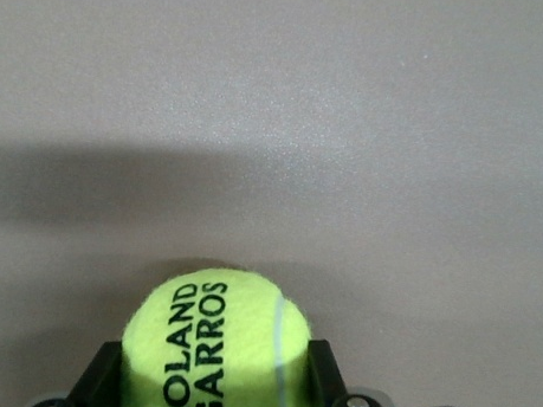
Find the distance between the ball at column 215, row 368 and the camera. 12.6 cm
Distance, the spot at column 448, row 311 to the ball at column 215, row 368? 11.6 cm
What depth would a depth sensor at the camera report for the spot at column 175, row 214? 17.6 cm
What's the distance to the spot at column 1, row 210 from the camera position? 16.6 cm
Judge whether the spot at column 208, row 156 lies more than 40 cm away from the camera. (Y/N) N
For this image, determine the depth of the spot at column 448, row 311. 19.9 cm
